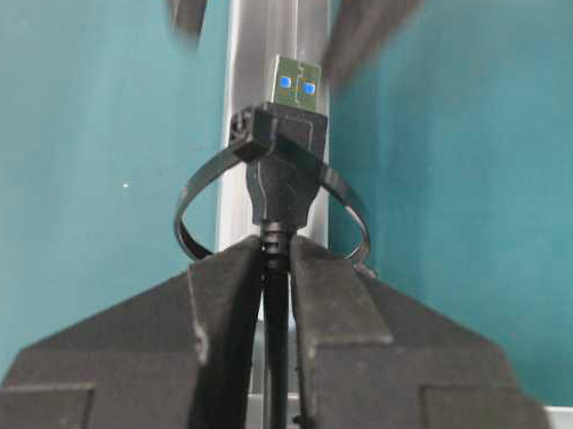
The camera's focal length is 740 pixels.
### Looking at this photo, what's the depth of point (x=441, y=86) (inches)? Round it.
10 inches.

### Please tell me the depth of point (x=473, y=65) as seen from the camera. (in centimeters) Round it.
Roughly 26 centimeters from the viewpoint.

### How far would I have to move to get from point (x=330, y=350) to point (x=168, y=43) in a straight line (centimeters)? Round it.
About 18 centimeters, straight-line.

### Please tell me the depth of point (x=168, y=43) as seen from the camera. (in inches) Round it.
I'd estimate 10 inches.

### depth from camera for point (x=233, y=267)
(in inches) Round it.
Somewhere near 5 inches.

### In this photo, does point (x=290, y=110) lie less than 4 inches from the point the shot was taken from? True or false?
false

